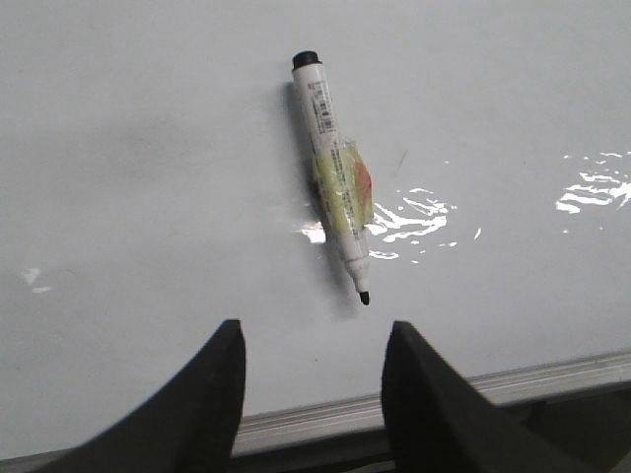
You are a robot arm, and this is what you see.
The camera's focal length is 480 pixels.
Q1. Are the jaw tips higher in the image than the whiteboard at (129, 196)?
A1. No.

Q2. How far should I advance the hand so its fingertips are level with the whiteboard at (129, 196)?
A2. Approximately 14.3 centimeters.

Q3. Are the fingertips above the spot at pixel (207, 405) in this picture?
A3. Yes.

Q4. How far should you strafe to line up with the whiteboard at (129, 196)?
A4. 9.4 centimeters left.

